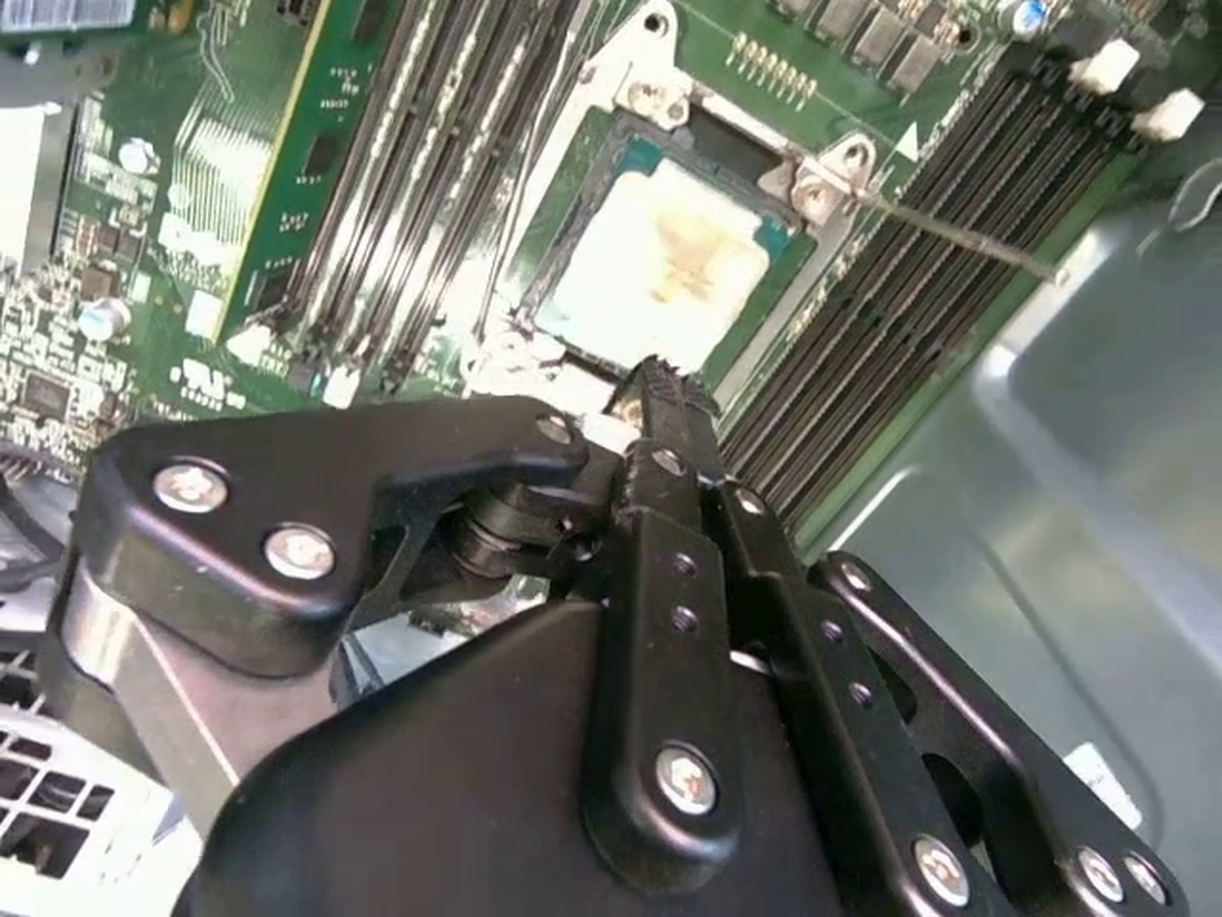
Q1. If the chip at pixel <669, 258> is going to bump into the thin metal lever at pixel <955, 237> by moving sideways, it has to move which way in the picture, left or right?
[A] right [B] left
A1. [A] right

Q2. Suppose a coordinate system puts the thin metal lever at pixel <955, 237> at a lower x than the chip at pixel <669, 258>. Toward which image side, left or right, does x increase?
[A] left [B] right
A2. [A] left

